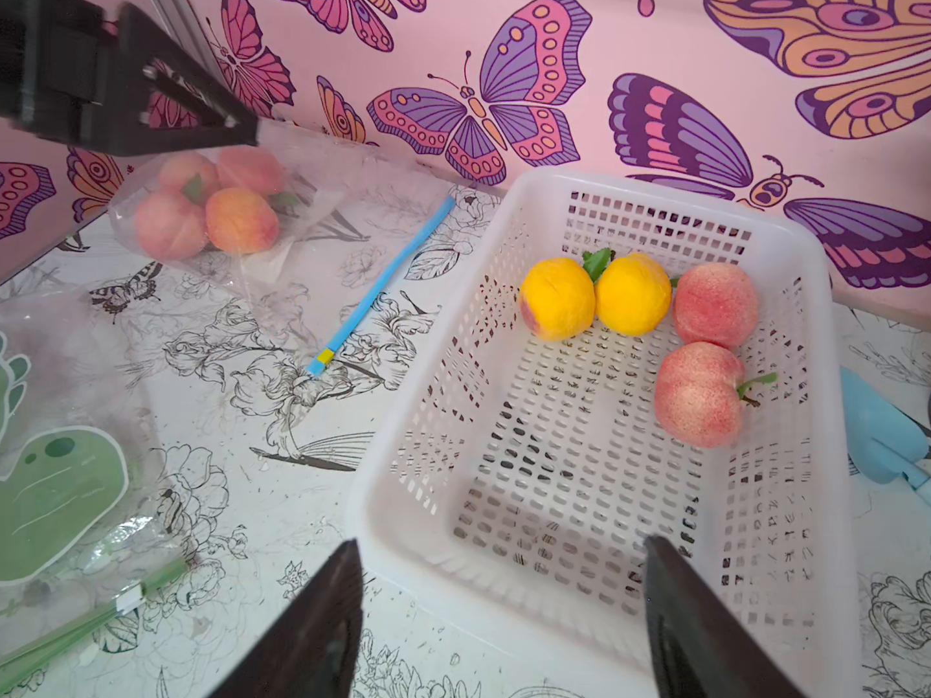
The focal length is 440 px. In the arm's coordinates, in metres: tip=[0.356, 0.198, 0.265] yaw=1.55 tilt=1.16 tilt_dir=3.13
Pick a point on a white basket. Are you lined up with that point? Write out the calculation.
White basket: at (428, 460)
Spot straight below the gripper: (514, 645)
Offset right in the picture ≈ -0.060 m
Offset up in the picture ≈ 0.106 m
Picture right, in the arm's axes = (cos(yaw), sin(yaw)) = (cos(1.55), sin(1.55)) = (0.021, 1.000)
Picture up, in the arm's axes = (-sin(yaw), cos(yaw)) = (-1.000, 0.021)
Move = offset right × picture right + offset up × picture up = -0.060 × (0.021, 1.000) + 0.106 × (-1.000, 0.021) = (-0.107, -0.058) m
Target = tip + move = (0.356, 0.198) + (-0.107, -0.058) = (0.249, 0.140) m
Length of the move = √((-0.107)² + (-0.058)²) = 0.122 m
Lined up (within 0.02 m)? 0.122 ≥ 0.02, so no
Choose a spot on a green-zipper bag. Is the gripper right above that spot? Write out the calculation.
Green-zipper bag: at (44, 500)
Spot straight below the gripper: (514, 645)
Offset right in the picture ≈ -0.364 m
Offset up in the picture ≈ 0.091 m
Picture right, in the arm's axes = (cos(yaw), sin(yaw)) = (cos(1.55), sin(1.55)) = (0.021, 1.000)
Picture up, in the arm's axes = (-sin(yaw), cos(yaw)) = (-1.000, 0.021)
Move = offset right × picture right + offset up × picture up = -0.364 × (0.021, 1.000) + 0.091 × (-1.000, 0.021) = (-0.099, -0.362) m
Target = tip + move = (0.356, 0.198) + (-0.099, -0.362) = (0.257, -0.164) m
Length of the move = √((-0.099)² + (-0.362)²) = 0.375 m
Lined up (within 0.02 m)? 0.375 ≥ 0.02, so no
